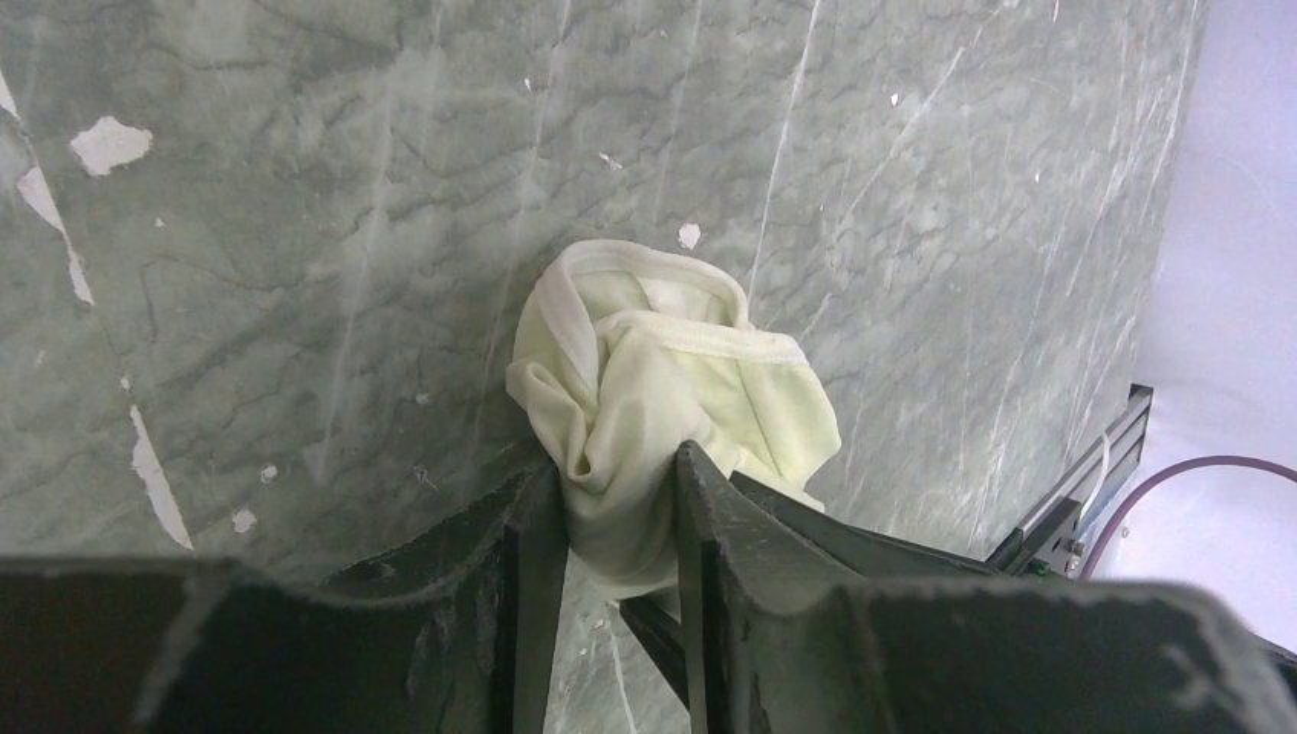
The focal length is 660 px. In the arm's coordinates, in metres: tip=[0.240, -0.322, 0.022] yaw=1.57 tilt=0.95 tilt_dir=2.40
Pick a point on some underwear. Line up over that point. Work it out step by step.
Underwear: pixel (673, 383)
Going straight down, the gripper lands at: (589, 436)
Error right in the picture ≈ 0.006 m
Error up in the picture ≈ 0.016 m
Picture right, in the arm's axes = (cos(yaw), sin(yaw)) = (cos(1.57), sin(1.57)) = (0.001, 1.000)
Picture up, in the arm's axes = (-sin(yaw), cos(yaw)) = (-1.000, 0.001)
Move = error right × picture right + error up × picture up = 0.006 × (0.001, 1.000) + 0.016 × (-1.000, 0.001) = (-0.016, 0.006) m
Target = tip + move = (0.240, -0.322) + (-0.016, 0.006) = (0.224, -0.316) m
Distance to move = √((-0.016)² + 0.006²) = 0.017 m
Lined up already (within 0.02 m)? 0.017 < 0.02, so yes
